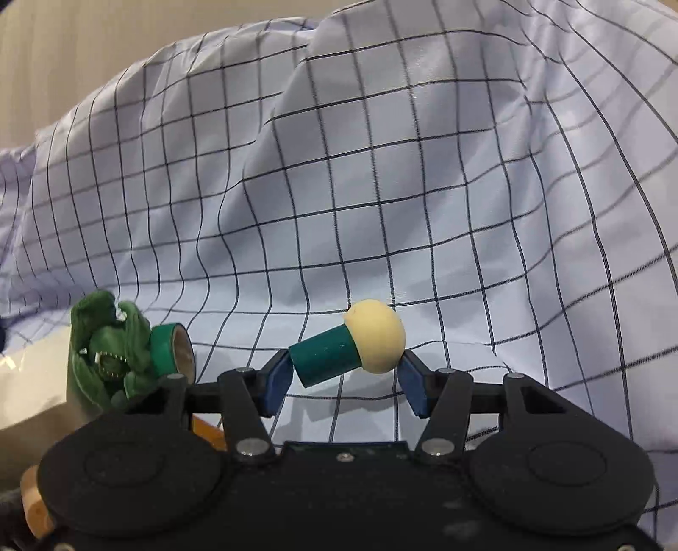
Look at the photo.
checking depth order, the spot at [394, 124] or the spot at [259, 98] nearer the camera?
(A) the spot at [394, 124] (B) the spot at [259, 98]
(A) the spot at [394, 124]
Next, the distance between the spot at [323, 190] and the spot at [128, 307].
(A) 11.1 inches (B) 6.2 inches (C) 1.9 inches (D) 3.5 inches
(B) 6.2 inches
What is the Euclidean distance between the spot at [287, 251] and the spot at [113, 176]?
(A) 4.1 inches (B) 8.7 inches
(B) 8.7 inches
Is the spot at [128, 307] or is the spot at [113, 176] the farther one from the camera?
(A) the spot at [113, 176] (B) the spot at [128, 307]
(A) the spot at [113, 176]
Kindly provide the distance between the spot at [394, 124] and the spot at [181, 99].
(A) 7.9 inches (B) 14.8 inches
(A) 7.9 inches
